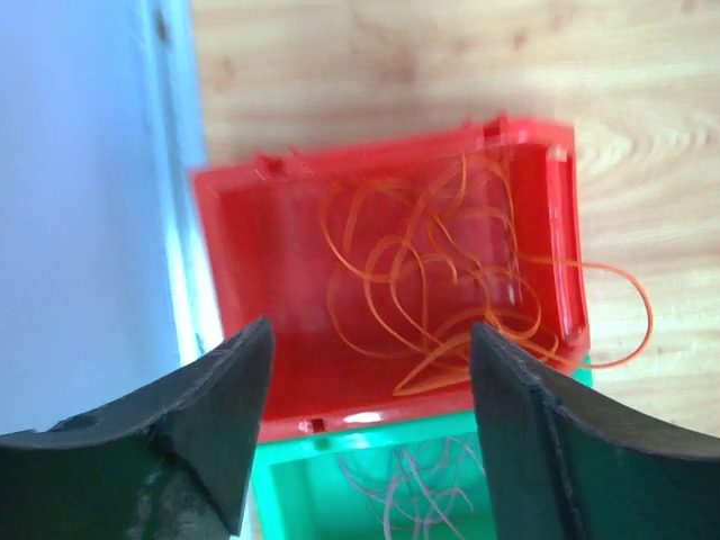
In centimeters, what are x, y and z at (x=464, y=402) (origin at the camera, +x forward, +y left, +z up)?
(21.3, -4.6, -5.8)

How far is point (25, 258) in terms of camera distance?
18.9cm

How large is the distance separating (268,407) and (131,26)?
9.28 inches

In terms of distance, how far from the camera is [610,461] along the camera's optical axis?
0.061 meters

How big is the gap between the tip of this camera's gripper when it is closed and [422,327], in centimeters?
14.0

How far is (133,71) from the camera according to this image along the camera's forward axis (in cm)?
29.1

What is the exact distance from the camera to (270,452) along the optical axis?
0.705ft

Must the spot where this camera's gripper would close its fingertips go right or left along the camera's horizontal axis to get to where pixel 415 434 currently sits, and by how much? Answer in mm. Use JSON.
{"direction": "right", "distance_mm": 22}

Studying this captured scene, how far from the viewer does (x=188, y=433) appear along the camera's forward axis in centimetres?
8.2

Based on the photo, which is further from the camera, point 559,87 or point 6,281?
point 559,87

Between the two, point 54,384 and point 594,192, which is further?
point 594,192

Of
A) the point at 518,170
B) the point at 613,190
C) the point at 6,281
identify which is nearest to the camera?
the point at 6,281

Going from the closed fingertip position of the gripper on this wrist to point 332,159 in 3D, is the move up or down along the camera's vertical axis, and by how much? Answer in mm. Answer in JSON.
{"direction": "up", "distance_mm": 63}

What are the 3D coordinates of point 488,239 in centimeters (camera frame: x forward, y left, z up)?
(27.7, -7.4, 1.8)

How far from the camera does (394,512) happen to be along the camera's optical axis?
12.05 inches

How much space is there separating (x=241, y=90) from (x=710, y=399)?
34.3 centimetres

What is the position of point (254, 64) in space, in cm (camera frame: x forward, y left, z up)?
(26.6, 5.7, 11.2)

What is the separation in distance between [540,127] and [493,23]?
9.4cm

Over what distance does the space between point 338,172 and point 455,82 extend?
114 mm

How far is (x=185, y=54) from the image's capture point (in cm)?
29.3

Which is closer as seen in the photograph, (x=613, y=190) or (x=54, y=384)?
(x=54, y=384)

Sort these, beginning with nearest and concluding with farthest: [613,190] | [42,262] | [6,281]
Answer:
[6,281] → [42,262] → [613,190]

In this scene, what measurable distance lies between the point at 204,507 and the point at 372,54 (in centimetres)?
24.2

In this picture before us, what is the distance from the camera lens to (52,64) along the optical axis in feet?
0.702

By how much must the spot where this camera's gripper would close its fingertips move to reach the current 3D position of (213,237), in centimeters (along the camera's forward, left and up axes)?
(5.3, 6.3, 3.2)

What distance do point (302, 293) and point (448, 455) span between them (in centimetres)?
13.7

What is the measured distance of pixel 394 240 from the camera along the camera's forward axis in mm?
279
